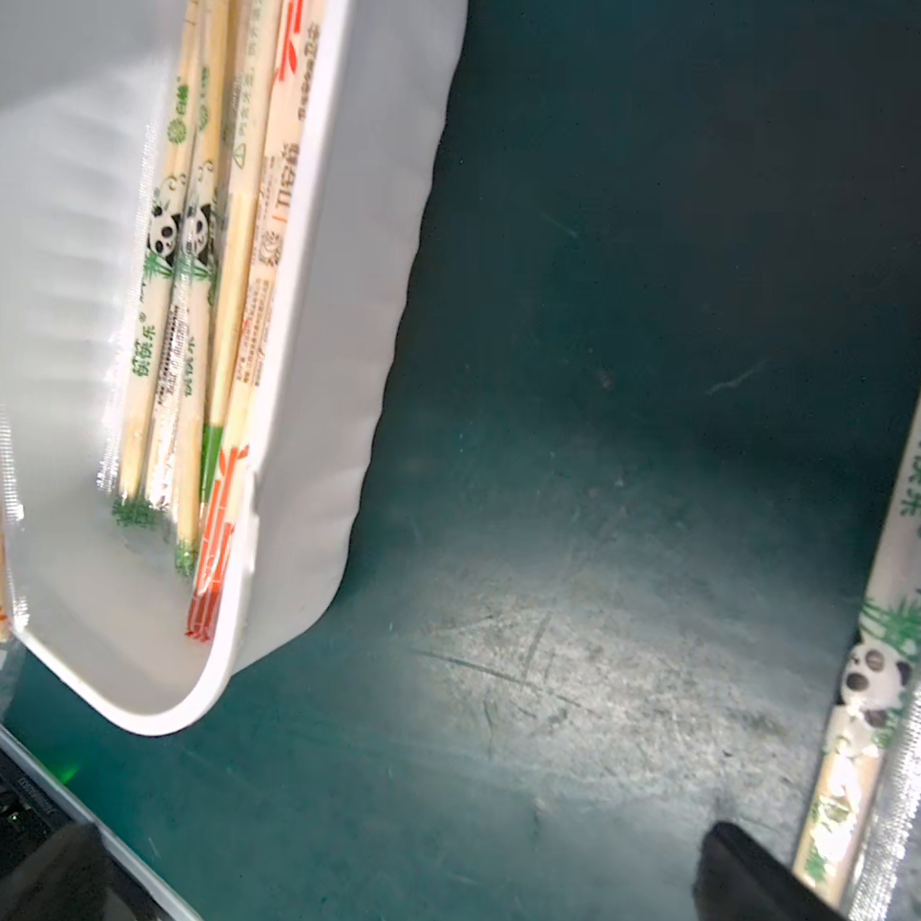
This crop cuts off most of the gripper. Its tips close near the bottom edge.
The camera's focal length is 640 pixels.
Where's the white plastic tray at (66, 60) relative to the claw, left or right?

Left.

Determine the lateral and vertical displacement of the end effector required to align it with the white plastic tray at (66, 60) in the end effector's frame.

Left: 10.8 cm / up: 11.9 cm.

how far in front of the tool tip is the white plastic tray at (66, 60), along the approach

Roughly 19.0 cm.

